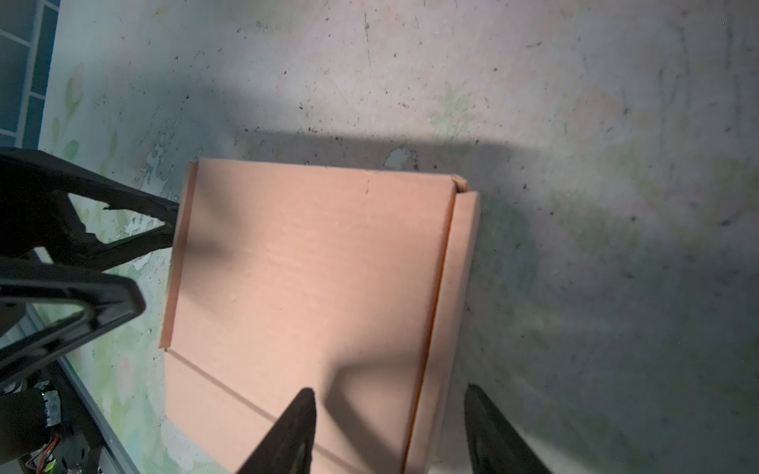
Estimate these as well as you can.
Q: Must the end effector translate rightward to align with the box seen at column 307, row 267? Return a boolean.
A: false
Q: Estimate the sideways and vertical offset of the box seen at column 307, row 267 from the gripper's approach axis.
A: left by 3.0 cm, up by 3.2 cm
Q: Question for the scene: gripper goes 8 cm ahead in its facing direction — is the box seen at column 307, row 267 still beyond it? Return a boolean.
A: false
